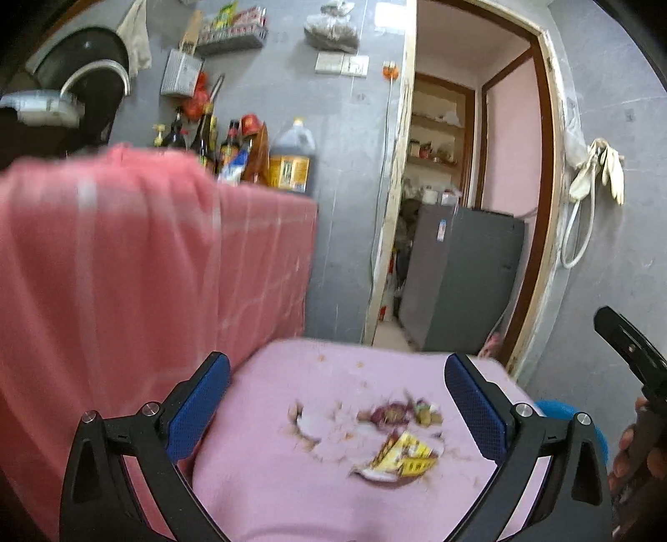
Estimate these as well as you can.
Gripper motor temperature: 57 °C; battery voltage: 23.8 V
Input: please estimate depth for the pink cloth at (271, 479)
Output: 16.9 cm.
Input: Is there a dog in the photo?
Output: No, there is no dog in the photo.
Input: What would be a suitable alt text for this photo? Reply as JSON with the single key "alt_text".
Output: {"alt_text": "Black gripper jaws with blue pads in front of a pink surface with scraps on it, with bottles and an open doorway behind"}
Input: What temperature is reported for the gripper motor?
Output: The gripper motor temperature is reported as 57 °C.
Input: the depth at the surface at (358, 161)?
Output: 71.1 cm.
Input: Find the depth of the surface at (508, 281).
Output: 116.2 cm.
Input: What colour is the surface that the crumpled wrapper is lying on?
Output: The wrapper is lying on a pale pink surface.
